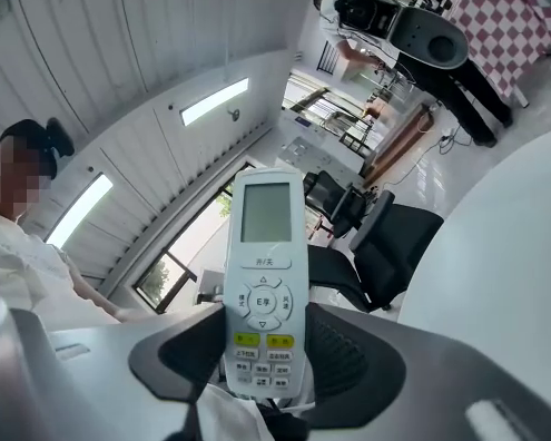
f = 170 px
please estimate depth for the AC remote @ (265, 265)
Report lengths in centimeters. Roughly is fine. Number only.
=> 10
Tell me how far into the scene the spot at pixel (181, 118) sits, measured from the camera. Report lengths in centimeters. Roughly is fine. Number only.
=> 159
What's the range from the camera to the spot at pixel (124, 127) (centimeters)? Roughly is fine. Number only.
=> 129
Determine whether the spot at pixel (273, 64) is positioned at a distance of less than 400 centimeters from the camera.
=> yep
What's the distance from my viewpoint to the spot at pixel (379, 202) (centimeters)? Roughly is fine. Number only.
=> 55
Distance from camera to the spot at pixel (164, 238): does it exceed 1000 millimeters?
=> yep
